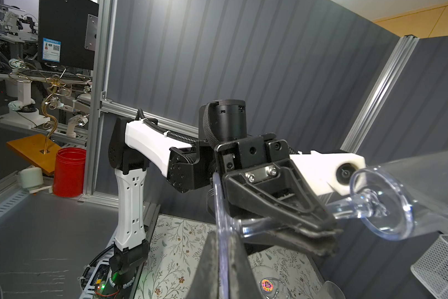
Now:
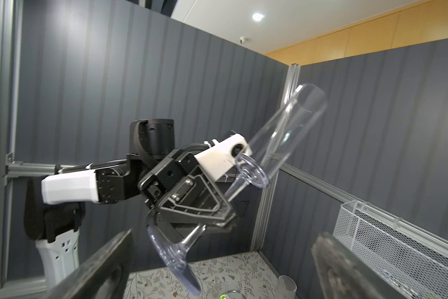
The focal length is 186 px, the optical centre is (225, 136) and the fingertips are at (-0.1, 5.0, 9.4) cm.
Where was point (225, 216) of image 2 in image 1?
[321, 225]
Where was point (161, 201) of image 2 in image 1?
[231, 173]
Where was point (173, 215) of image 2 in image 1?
[240, 192]
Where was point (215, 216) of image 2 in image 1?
[302, 218]
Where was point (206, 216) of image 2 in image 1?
[288, 213]
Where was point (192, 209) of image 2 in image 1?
[268, 197]
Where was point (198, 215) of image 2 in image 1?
[275, 206]
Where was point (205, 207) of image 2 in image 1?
[288, 202]
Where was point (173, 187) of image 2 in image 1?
[251, 167]
